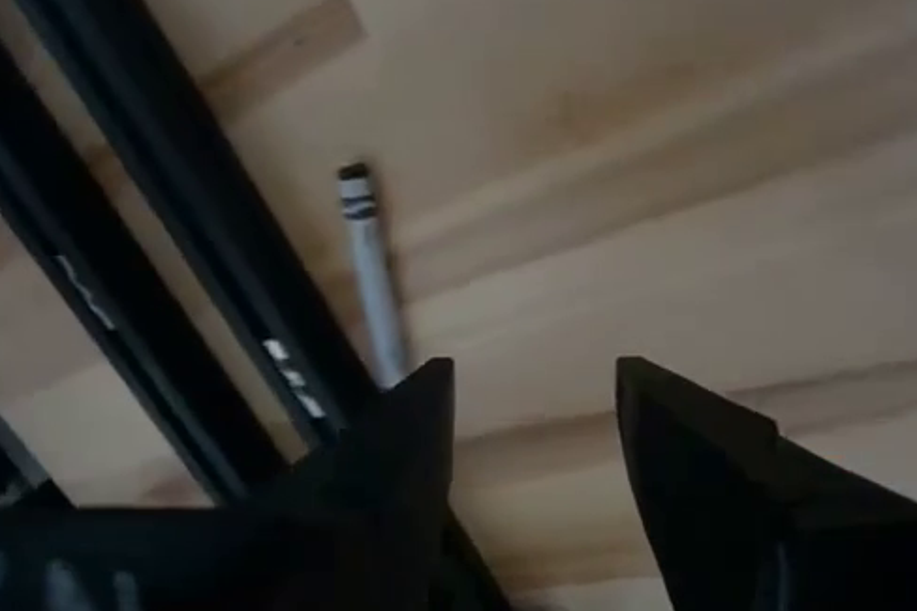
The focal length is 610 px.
the black frame rail near (207, 194) sideways distance from gripper	left: 8.7cm
fingertip move to the single grey-white crayon near (371, 262) (L/R, U/D, F/B)	left: 4.3cm, up: 0.3cm, forward: 6.4cm
the black frame rail near (207, 194) ahead of fingertips along the approach axis	6.6cm
